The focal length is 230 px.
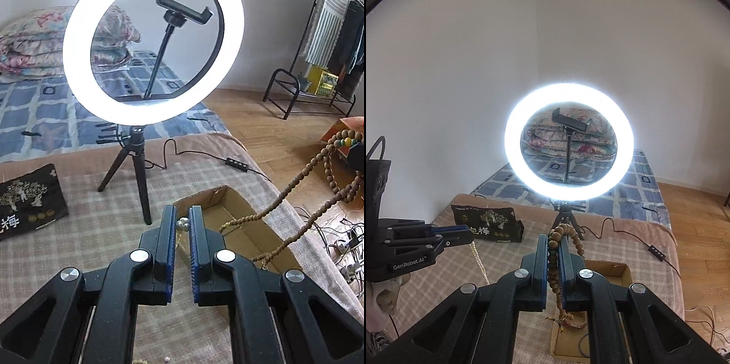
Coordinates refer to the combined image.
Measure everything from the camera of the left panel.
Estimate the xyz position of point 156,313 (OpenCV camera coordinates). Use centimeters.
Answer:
(-4.2, 22.5, 33.3)

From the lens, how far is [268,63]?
1887mm

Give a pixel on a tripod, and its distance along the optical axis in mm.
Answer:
(138, 146), 382 mm

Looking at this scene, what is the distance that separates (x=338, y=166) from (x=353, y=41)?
49.67 inches

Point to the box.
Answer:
(237,216)

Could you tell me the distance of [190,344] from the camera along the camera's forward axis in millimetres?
304

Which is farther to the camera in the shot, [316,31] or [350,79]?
[350,79]

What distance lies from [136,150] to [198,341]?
1.153ft

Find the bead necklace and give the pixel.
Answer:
[301,176]

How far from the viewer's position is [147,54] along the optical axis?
4.336ft

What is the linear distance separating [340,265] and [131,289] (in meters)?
1.119

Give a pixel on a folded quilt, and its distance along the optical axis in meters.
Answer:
[33,44], 0.693 meters

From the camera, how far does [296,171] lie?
1267 mm

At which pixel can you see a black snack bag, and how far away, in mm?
(8, 203), 306 mm

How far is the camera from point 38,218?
359mm

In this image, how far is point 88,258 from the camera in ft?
1.229

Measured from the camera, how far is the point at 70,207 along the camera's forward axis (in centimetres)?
43.7

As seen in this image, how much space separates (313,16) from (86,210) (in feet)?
6.724

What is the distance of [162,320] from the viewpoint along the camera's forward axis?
0.326 meters

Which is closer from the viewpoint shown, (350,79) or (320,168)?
(320,168)

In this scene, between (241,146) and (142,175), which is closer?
(142,175)

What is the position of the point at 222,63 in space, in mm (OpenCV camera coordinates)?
(64, -182, 312)
